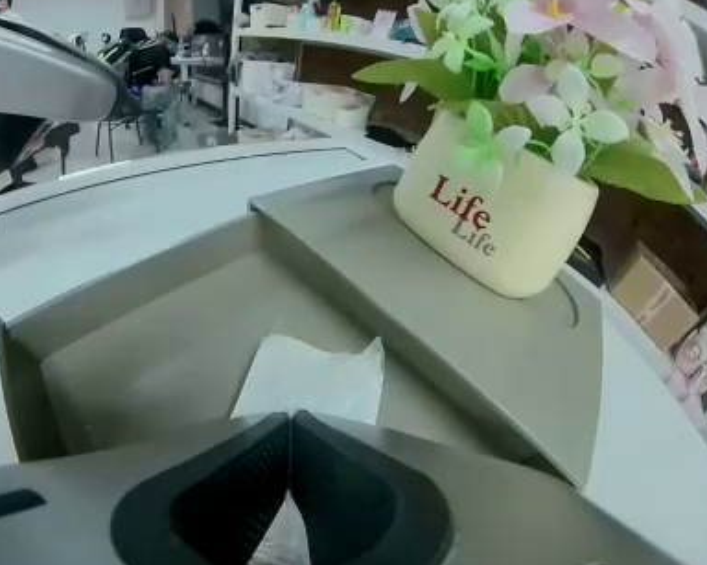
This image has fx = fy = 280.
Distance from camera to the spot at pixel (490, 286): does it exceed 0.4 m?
No
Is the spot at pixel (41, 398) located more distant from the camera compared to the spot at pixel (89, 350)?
No
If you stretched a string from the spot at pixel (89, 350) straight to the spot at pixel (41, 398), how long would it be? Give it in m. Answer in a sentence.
Measured in 3D, the distance from the spot at pixel (89, 350) to the spot at pixel (41, 398) is 0.037 m.
